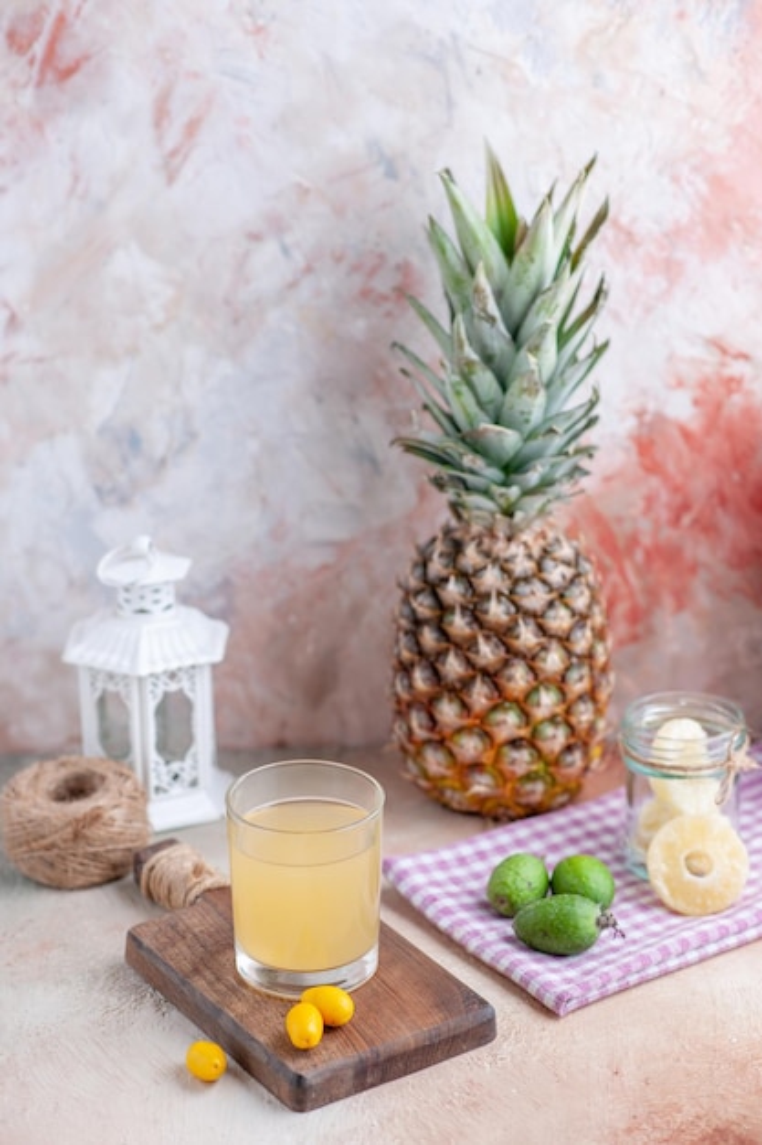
Q: Looking at this photo, what's the depth of the pineapple seen at (503, 533)? In centimetres, please. Roughly is fine. Number only.
A: 99
Q: From where this photo was taken, how far away is the glass of juice seen at (306, 875)? In centimetres, please. Roughly is fine. Number only.
A: 84
Q: Compute the depth of the white lantern seen at (152, 686) in camera coordinates. In centimetres, please. Roughly is fine. Number only.
A: 99
Q: Estimate the camera's range to the dried pineapple ring seen at (697, 864). In centimetres, please. Roughly is fine. Number only.
A: 92
Q: Give me the depth of the glass jar seen at (678, 763). In centimetres, please. Roughly is fine. Number only.
A: 95
